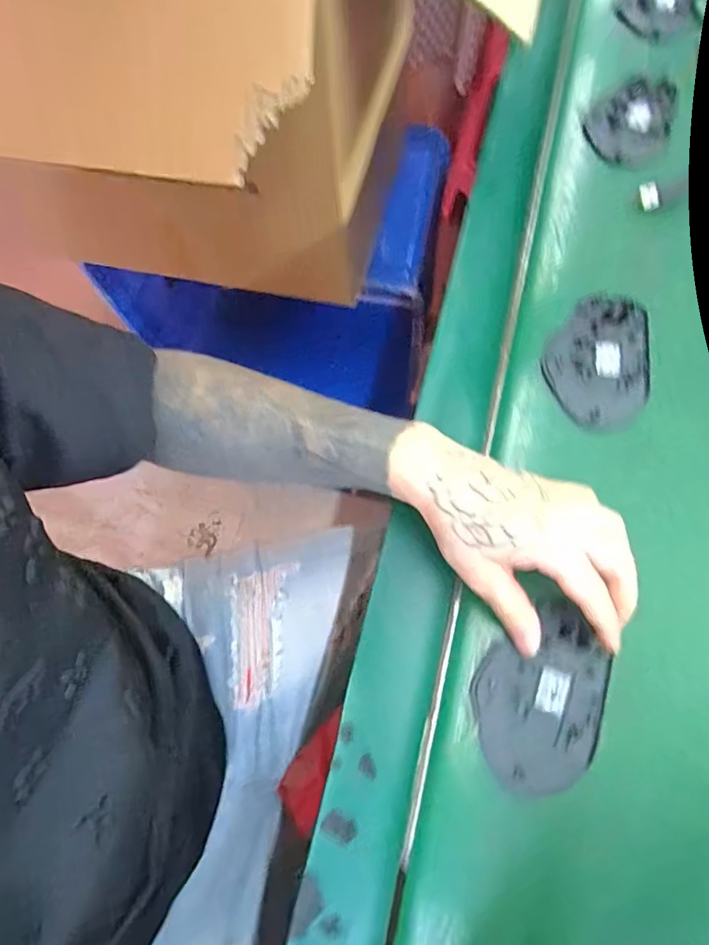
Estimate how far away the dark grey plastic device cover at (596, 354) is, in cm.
37.2
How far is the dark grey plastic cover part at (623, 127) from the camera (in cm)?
45.8
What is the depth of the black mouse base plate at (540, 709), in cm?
30.0
